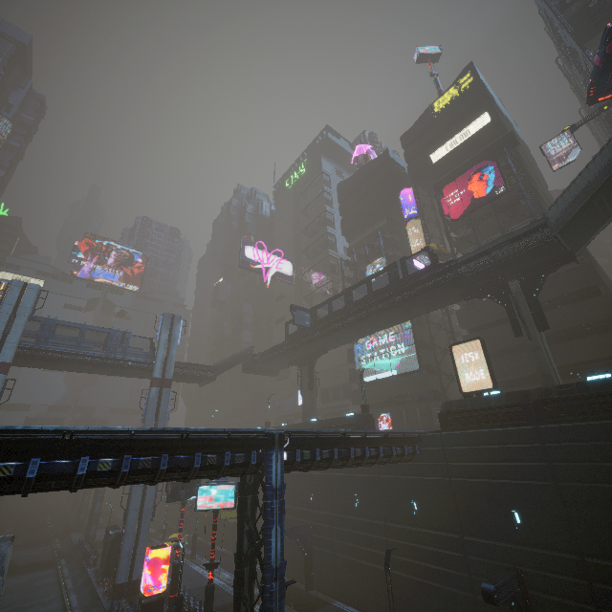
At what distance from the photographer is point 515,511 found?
17.5 metres

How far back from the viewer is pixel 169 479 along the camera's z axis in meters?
12.7

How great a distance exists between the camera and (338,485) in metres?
27.9

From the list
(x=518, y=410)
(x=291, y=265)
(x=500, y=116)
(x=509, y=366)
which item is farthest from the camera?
(x=291, y=265)

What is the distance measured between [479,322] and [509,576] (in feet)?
72.1

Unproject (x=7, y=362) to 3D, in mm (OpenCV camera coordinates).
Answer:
(-26718, 5087, 27359)

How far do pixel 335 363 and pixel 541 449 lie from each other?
37.6m

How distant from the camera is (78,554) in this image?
40.0 metres

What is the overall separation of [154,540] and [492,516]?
48.0 m

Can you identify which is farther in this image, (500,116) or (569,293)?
(500,116)

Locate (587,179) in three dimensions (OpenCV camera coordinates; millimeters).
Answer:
(17874, -8042, 19422)

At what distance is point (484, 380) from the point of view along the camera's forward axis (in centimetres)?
3011

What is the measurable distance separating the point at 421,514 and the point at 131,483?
63.6 feet

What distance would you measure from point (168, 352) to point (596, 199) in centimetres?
4075

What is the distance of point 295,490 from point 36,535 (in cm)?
5758

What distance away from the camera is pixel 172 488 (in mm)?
24125

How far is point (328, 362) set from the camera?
2173 inches

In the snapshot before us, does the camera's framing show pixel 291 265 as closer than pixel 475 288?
No

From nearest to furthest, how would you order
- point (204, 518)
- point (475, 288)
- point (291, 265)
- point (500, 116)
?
point (475, 288) < point (500, 116) < point (204, 518) < point (291, 265)

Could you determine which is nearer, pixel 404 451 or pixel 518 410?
pixel 518 410

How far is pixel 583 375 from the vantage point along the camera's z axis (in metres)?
25.5

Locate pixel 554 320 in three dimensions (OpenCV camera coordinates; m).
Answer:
(21.77, 1.30, 26.84)

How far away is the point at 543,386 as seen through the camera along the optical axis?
18.5m
